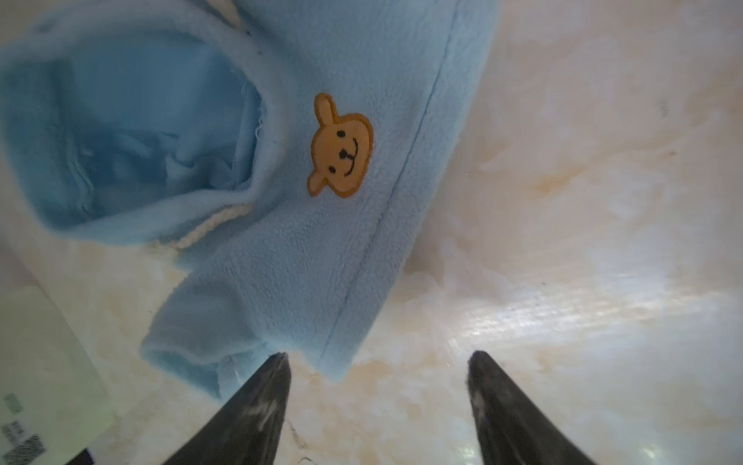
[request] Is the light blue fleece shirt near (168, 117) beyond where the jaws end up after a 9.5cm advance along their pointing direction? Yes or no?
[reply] no
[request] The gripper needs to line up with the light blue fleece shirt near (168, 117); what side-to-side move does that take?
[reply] I'd say 9.6cm to the left.
